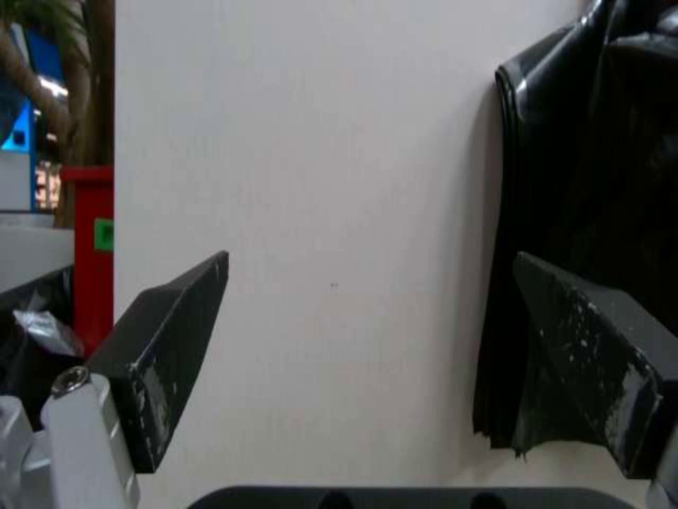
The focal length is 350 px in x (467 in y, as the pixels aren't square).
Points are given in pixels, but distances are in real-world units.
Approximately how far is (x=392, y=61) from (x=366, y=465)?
363 millimetres

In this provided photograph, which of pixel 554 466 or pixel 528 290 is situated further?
pixel 554 466

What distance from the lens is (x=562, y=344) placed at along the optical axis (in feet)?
0.322

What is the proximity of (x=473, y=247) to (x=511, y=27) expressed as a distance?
0.188 meters

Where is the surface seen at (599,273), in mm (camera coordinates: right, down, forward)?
(264, 13, 349)

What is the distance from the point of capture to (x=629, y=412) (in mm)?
75

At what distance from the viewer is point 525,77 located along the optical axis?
0.332 metres

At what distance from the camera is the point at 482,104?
15.31 inches

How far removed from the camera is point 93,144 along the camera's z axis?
32.04 inches

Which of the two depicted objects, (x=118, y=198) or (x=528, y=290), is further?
(x=118, y=198)

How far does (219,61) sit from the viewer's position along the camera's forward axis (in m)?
0.404

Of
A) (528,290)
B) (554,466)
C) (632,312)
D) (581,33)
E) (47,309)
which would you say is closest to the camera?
(632,312)

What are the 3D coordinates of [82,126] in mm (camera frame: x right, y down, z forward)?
(-614, -234, 818)

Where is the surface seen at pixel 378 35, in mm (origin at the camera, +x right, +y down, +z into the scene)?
(44, -188, 391)

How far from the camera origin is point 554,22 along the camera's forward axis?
376mm

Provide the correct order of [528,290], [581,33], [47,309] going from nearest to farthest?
[528,290] < [581,33] < [47,309]

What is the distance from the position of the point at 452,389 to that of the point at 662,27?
1.134ft

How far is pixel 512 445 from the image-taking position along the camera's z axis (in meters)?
0.363

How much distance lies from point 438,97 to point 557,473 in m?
0.367

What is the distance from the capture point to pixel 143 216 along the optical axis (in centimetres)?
42.0

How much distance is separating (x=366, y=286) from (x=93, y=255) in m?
0.472

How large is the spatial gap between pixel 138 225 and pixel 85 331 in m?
0.269

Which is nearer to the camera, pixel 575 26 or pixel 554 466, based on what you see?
pixel 575 26
